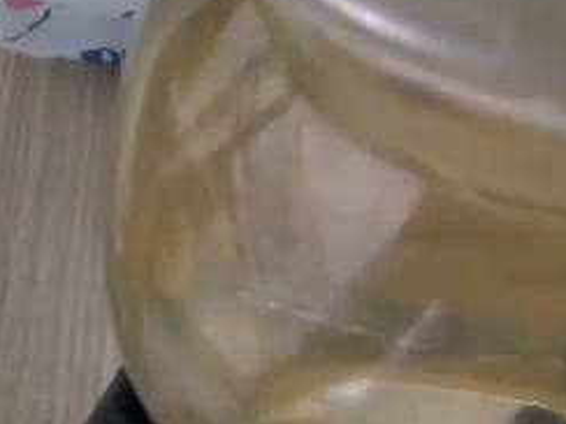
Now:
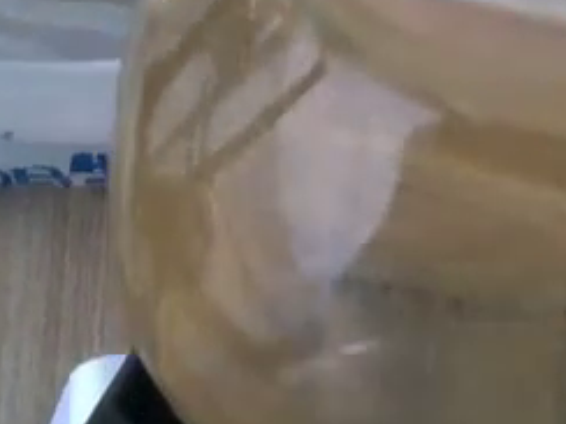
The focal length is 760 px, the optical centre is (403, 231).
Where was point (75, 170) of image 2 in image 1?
hidden
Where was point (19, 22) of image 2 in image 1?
out of view
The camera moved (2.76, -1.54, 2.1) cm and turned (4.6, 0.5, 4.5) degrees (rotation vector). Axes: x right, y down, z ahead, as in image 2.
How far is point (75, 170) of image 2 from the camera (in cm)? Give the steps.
Same point in image 1: hidden, so can't triangulate
Estimated depth ~ 29.2 cm
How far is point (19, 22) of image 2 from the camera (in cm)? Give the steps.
Same point in image 1: out of view, so can't triangulate
Estimated depth ~ 33.3 cm
